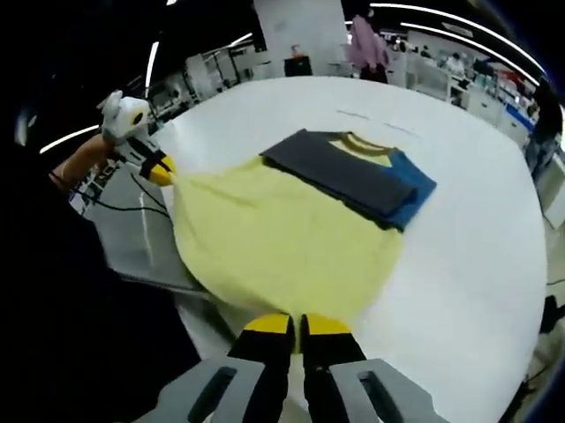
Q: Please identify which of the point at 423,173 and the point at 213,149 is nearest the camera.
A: the point at 423,173
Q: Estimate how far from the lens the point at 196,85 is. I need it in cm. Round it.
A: 343 cm
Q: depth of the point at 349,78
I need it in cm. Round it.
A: 85 cm
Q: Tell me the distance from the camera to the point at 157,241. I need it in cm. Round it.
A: 27 cm
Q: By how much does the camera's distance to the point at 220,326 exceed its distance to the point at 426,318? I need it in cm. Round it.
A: 6 cm
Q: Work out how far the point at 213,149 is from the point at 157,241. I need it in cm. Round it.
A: 36 cm
